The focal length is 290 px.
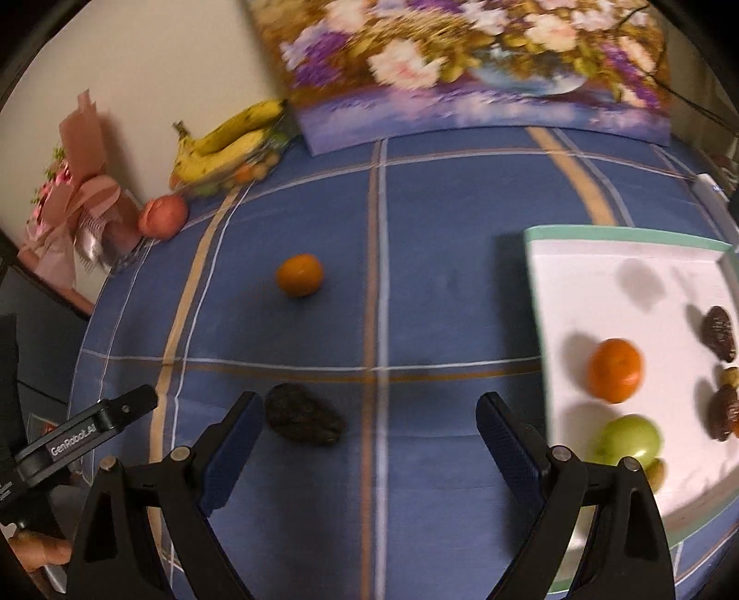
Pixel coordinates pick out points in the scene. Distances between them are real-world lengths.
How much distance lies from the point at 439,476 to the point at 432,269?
0.143 meters

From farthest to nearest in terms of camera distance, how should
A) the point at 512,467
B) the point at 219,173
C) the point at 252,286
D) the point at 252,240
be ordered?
the point at 219,173
the point at 252,240
the point at 252,286
the point at 512,467

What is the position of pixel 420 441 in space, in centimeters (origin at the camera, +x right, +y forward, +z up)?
(3.1, 15.6, -7.4)

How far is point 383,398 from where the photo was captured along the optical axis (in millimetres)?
174

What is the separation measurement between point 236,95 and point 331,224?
0.319m

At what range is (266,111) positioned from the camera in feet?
0.930

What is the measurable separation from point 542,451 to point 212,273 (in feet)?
1.077

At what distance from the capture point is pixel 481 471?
137 millimetres

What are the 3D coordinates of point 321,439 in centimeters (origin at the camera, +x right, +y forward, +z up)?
(-2.8, 15.6, -7.3)

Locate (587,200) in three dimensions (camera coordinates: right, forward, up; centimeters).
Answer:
(20.1, 18.5, 10.7)

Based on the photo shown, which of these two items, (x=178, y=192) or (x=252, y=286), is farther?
(x=178, y=192)

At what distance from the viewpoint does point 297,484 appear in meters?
0.161

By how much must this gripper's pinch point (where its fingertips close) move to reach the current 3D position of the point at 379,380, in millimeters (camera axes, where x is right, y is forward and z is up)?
(6, 51, -5)

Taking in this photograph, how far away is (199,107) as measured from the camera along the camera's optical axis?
30.8cm

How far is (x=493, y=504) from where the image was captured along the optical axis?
0.125 m

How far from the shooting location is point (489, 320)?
17.6 centimetres

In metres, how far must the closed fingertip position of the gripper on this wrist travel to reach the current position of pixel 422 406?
0.051

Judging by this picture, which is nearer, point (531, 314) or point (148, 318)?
point (531, 314)

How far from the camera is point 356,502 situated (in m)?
0.147

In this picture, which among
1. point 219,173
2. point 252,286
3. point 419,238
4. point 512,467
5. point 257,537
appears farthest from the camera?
point 219,173

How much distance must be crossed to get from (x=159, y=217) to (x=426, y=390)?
1.465 ft

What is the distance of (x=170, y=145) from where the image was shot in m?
0.356

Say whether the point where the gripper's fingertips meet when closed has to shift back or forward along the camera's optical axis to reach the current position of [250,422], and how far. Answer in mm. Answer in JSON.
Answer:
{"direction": "back", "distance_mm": 36}

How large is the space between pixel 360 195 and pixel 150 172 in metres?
0.491

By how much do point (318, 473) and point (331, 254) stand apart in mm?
174

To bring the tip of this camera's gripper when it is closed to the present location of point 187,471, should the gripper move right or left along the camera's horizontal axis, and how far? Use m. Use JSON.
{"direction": "left", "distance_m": 0.052}

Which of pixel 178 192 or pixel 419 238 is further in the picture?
pixel 178 192
